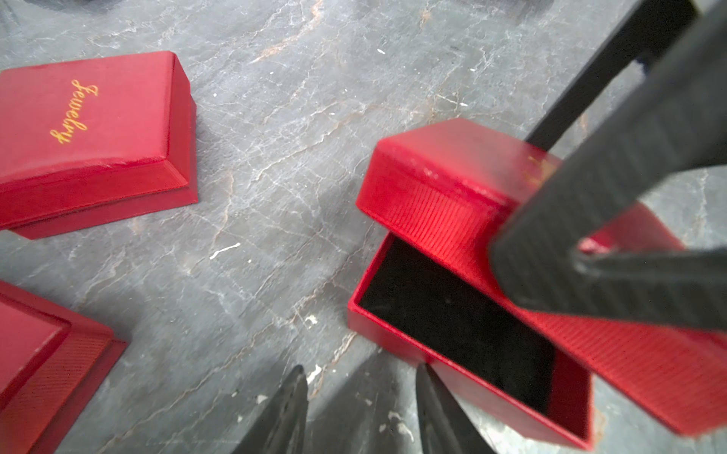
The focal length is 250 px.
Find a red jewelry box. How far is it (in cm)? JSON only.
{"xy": [99, 159], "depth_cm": 10.9}
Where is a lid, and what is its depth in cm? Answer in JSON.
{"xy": [450, 175], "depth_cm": 5.7}
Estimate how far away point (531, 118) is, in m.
0.198
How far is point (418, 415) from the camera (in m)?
0.096
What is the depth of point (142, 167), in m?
0.113
